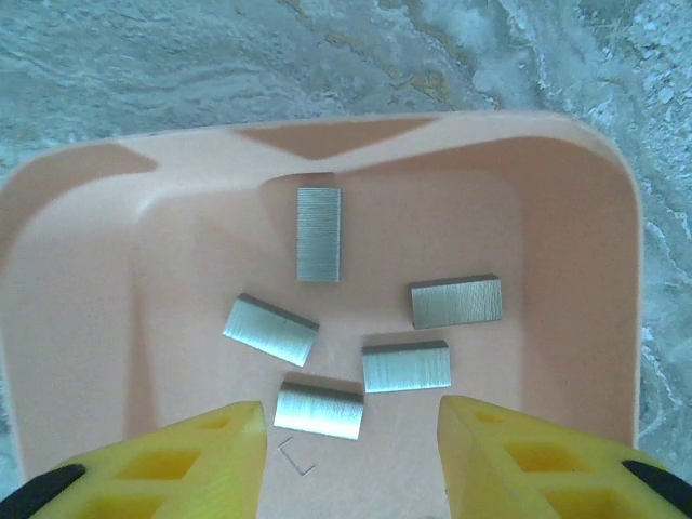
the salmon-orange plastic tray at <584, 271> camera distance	4 in
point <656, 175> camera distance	5 in
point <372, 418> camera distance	5 in
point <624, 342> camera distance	3 in
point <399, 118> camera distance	3 in
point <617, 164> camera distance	3 in
